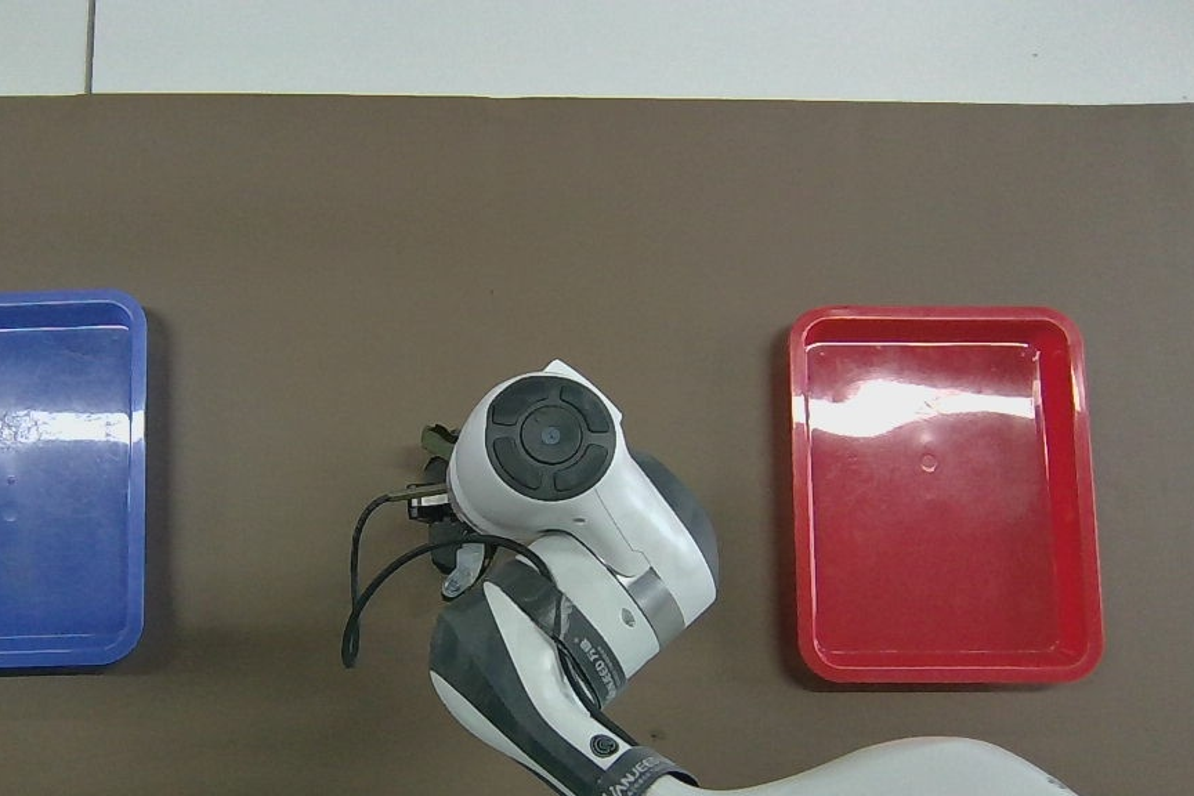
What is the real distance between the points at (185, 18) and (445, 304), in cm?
38.2
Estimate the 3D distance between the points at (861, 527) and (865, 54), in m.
0.46
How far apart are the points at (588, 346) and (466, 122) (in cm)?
24.4
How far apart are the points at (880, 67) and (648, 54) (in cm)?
22.3
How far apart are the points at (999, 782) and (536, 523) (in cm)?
24.8
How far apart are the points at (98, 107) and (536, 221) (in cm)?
43.0
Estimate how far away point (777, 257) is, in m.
0.88
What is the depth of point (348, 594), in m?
0.83
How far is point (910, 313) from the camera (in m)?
0.86
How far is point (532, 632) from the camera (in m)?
0.51
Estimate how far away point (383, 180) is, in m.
0.89
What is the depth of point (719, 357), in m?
0.88
